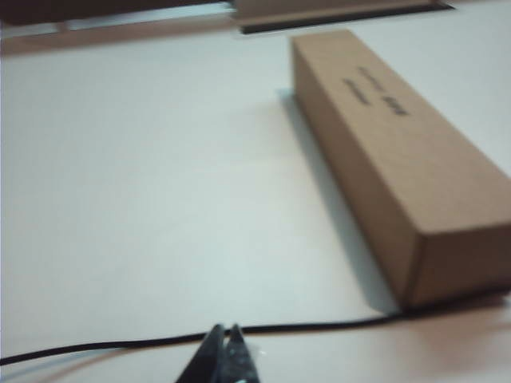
From the camera, how far is the long brown cardboard box seen at x=428, y=199? Report lengths in millimetres.

189 millimetres

Say whether the arm needs to shift left or right to align with the long brown cardboard box seen at x=428, y=199.

Right

